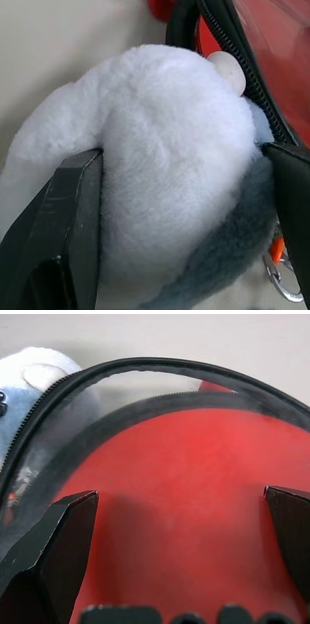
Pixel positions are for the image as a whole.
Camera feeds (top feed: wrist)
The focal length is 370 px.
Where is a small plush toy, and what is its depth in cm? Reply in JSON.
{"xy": [158, 171], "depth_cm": 8.7}
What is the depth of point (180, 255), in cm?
8.4
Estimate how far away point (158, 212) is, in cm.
8.3
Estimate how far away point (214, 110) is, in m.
0.09
